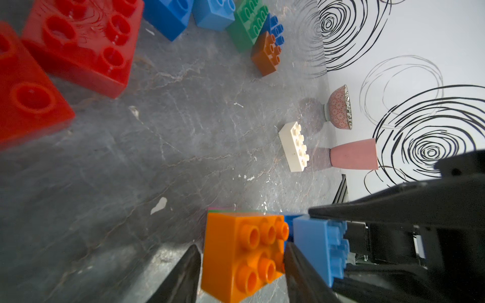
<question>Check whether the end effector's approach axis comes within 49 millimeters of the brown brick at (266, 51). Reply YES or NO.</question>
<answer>NO.</answer>
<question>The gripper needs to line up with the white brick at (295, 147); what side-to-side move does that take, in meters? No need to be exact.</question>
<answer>0.08 meters to the right, approximately.</answer>
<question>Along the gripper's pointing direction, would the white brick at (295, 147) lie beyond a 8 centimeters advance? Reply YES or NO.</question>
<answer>YES.</answer>
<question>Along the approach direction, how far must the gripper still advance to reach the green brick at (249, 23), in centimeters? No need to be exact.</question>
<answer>Approximately 15 centimeters.</answer>
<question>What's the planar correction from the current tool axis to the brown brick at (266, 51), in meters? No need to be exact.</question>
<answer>It's 0.03 meters to the right and 0.10 meters up.</answer>
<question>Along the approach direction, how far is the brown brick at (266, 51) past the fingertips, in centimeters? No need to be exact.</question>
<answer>About 16 centimeters.</answer>
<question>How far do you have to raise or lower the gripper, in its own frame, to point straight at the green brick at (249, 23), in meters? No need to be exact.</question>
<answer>In the tool frame, the vertical correction needed to align with the green brick at (249, 23) is 0.12 meters up.</answer>
